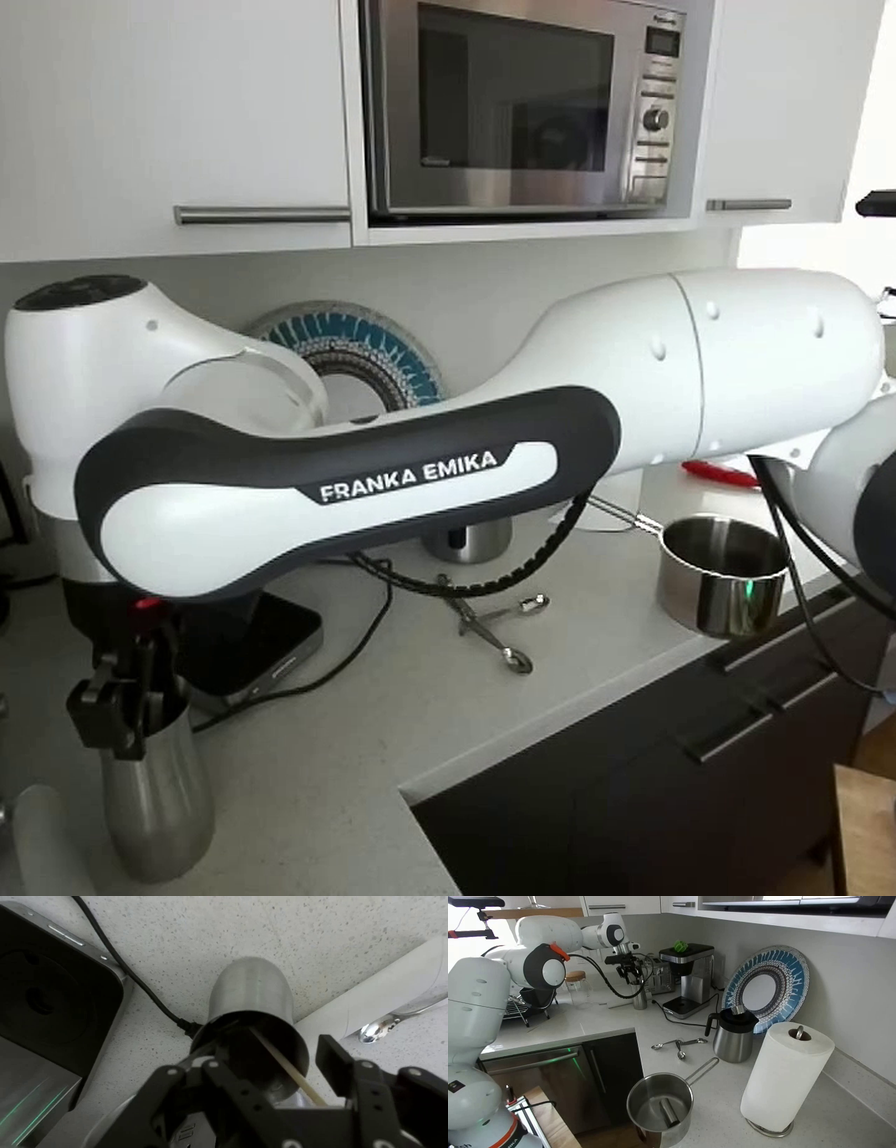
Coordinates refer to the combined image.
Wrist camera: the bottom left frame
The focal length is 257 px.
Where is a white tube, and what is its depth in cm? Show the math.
Location: (388, 986)
Edge pixels: (366, 980), (387, 1013)
Size in the image = √((387 - 366)² + (1013 - 980)²) = 39 px
True size ≈ 4.2 cm
Distance from the camera = focal length · true size / size in the image = 257 · 4.2 / 39 = 27.7 cm
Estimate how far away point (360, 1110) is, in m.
0.09
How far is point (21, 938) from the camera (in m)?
0.28
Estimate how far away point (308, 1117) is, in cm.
9.1
